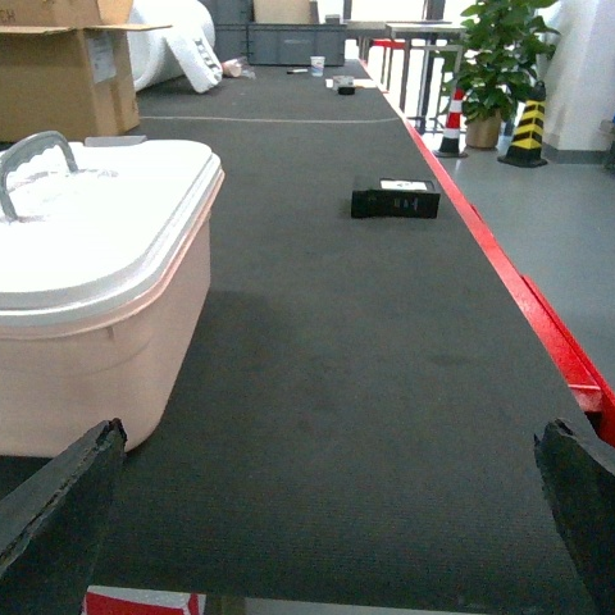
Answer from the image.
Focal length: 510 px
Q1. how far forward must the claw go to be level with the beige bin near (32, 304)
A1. Something like 6.3 in.

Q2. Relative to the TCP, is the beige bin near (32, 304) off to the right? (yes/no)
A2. no

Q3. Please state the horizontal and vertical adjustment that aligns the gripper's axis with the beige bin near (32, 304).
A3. Shift 5.6 in left and 2.3 in down.

